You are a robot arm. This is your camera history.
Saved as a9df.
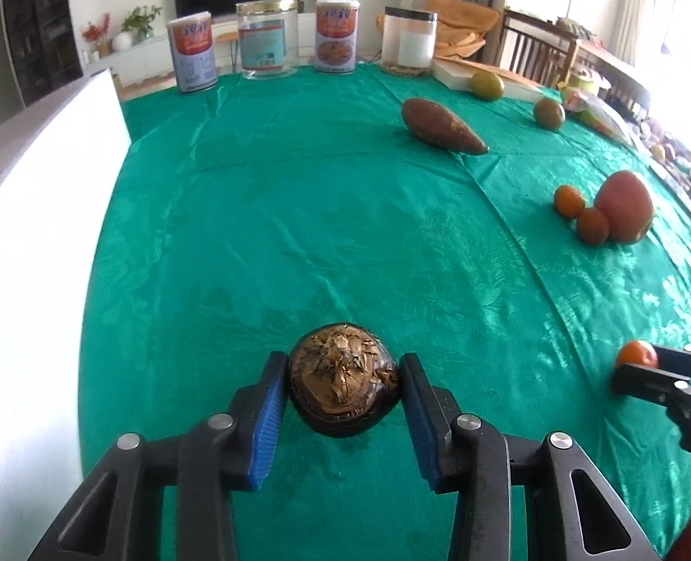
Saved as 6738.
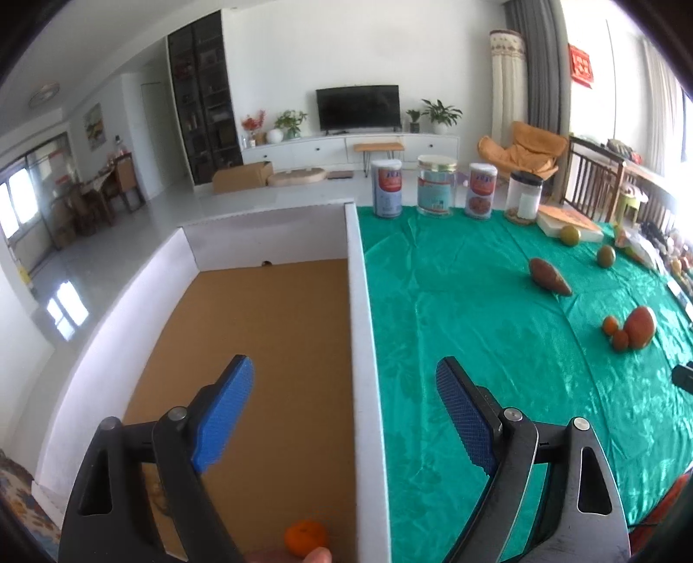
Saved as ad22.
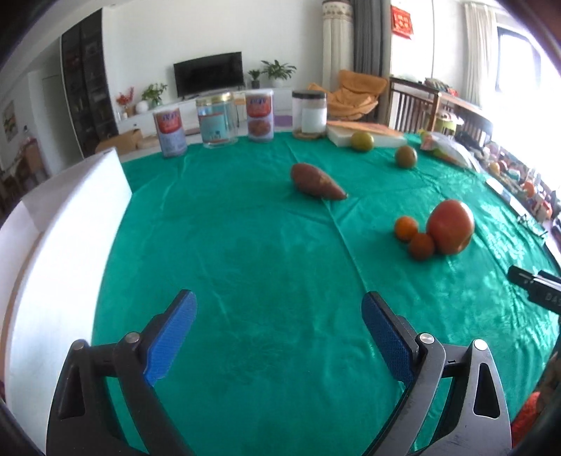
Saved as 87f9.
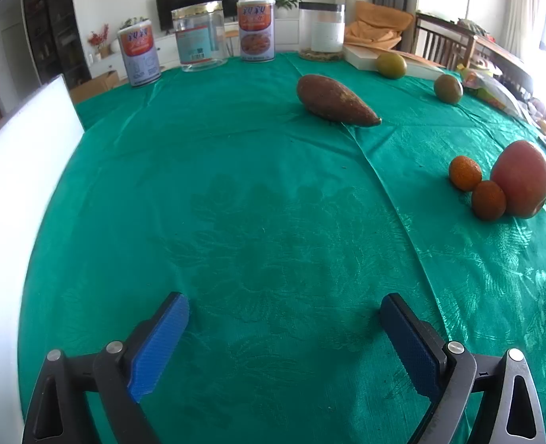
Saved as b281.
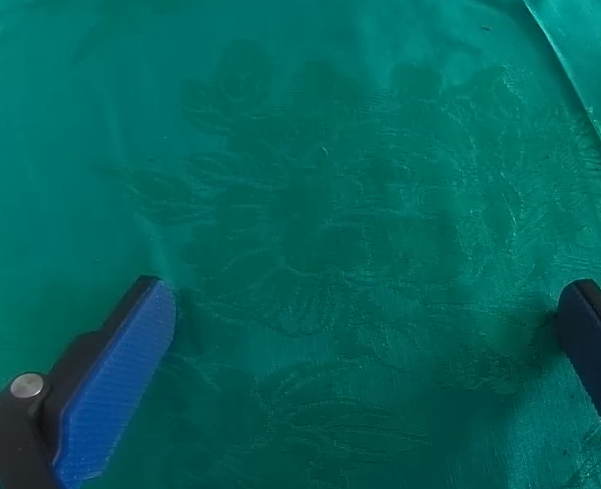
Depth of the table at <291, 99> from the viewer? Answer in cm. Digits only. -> 15.0
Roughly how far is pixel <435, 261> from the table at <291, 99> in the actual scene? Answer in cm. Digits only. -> 6.9
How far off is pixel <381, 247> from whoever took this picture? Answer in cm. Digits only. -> 12.5
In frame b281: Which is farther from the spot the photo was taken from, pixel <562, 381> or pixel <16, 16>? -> pixel <16, 16>
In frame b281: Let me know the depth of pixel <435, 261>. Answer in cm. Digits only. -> 12.1
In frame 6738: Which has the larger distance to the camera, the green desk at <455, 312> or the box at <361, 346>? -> green desk
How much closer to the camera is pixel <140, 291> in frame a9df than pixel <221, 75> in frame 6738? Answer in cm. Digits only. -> 185.8
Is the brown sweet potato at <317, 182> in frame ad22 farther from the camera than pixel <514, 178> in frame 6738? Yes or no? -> No
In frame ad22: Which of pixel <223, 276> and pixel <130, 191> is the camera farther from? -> pixel <130, 191>
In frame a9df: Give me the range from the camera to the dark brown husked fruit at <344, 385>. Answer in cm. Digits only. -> 9.8
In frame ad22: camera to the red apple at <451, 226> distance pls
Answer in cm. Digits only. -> 18.0
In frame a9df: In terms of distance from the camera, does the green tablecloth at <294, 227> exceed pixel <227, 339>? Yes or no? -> Yes
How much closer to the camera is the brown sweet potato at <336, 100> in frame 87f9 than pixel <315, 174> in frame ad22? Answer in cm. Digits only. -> 8.7
